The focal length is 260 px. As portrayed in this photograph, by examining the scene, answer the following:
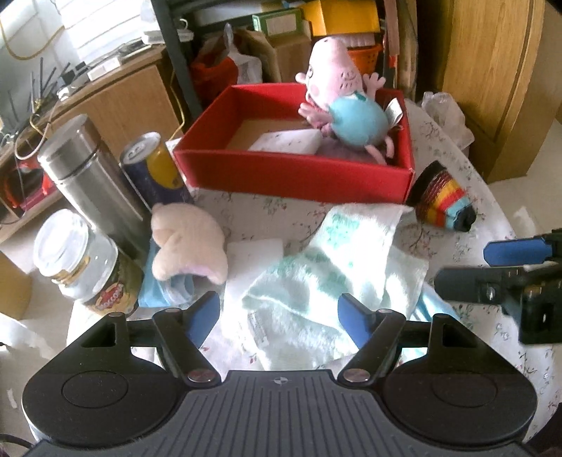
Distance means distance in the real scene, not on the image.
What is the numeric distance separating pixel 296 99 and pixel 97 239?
34.1 cm

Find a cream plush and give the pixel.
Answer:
(186, 239)

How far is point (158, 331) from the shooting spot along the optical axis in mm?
78

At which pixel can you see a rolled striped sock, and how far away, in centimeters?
[444,200], 24.5 centimeters

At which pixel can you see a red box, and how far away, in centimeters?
(292, 172), 27.5 centimeters

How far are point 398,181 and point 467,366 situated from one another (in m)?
0.216

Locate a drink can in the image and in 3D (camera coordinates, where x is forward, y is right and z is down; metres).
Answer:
(155, 169), at (0.241, -0.128, -0.070)

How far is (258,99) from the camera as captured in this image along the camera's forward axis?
1.284 feet

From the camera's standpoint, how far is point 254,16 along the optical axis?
52.6 centimetres

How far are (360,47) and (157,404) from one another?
0.891 m

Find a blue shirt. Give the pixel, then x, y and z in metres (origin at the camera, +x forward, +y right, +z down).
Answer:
(348, 113), at (0.281, 0.081, -0.148)

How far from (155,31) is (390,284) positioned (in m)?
0.768

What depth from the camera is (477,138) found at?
576 mm

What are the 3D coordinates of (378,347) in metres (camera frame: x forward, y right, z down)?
(0.069, 0.029, 0.032)

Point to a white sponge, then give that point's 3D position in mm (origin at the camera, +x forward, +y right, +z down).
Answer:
[288, 142], at (311, 10, -117)

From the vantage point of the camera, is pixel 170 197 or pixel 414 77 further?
pixel 414 77

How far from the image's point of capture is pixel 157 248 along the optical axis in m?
0.248

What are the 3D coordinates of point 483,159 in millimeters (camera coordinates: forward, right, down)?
(576, 601, -231)

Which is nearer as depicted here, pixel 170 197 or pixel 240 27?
pixel 170 197

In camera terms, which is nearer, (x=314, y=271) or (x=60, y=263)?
(x=60, y=263)

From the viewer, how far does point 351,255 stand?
0.764 feet

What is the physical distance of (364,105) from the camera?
0.901ft

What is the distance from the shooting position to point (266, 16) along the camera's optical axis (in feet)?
1.705
